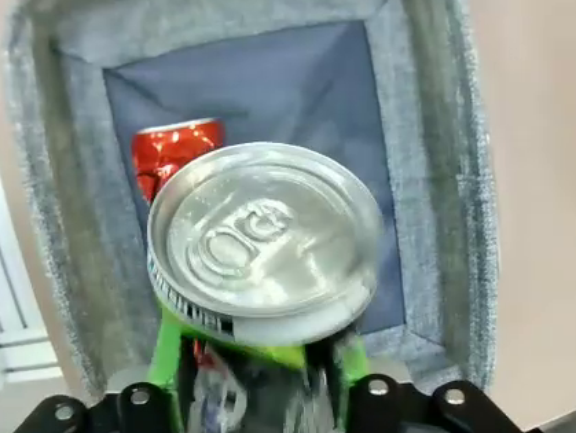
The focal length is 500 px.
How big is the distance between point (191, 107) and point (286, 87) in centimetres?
5.8

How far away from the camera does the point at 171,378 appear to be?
0.109 m

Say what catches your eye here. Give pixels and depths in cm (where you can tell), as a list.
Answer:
- black can [267, 241]: 12.2 cm
- basket [65, 179]
- held can [175, 154]

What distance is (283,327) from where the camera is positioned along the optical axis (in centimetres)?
11.5

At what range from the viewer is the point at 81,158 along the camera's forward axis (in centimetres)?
28.1

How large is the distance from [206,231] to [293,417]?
55mm

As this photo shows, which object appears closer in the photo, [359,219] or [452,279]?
[359,219]

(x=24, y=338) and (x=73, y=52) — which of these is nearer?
(x=73, y=52)

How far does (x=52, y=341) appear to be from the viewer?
315 millimetres

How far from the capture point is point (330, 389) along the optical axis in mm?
123

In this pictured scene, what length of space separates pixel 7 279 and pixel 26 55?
307 mm

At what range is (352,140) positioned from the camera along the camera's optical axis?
30.1cm

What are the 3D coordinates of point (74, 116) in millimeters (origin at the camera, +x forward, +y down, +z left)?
(275, -60, 127)

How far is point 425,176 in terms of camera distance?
0.306m

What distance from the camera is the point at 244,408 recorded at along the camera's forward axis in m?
0.126

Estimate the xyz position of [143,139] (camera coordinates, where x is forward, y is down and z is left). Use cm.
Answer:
(24.4, -3.9, 7.3)

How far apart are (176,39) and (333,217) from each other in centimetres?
19.8

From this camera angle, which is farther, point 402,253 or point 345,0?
point 402,253
